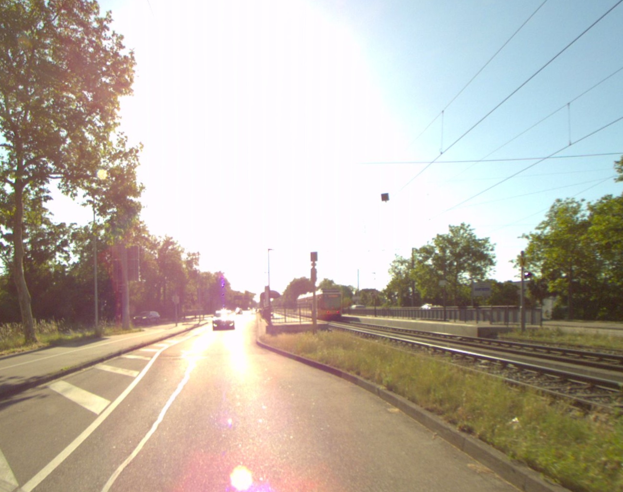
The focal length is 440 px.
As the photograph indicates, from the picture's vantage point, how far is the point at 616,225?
41265 millimetres

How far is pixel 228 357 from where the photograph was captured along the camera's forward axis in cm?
1413

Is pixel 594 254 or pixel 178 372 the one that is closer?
pixel 178 372

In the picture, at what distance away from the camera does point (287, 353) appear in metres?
14.0

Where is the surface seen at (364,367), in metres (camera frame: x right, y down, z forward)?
(1.03, 2.62, 9.51)

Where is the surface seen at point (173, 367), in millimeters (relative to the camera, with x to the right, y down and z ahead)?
(-4187, 3612, 12281)

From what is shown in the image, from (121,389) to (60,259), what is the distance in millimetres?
32405

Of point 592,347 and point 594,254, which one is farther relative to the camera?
point 594,254

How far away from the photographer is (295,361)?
12636 mm

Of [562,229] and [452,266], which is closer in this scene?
[562,229]

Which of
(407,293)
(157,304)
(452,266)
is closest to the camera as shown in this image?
(452,266)

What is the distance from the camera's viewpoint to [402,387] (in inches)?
299

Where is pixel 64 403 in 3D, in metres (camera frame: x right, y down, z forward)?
(-4.74, 2.97, 7.32)

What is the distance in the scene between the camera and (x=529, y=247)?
43265mm

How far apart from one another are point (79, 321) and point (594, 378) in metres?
44.3

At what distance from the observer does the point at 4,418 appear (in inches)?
244

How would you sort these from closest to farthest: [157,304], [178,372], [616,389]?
1. [616,389]
2. [178,372]
3. [157,304]

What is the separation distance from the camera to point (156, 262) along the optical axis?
59106 millimetres

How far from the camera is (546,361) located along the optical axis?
1217 centimetres

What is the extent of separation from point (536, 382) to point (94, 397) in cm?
884

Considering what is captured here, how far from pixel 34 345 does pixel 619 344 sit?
20393 mm

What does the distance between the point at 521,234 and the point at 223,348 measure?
36324mm

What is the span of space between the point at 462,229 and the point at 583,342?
5125cm
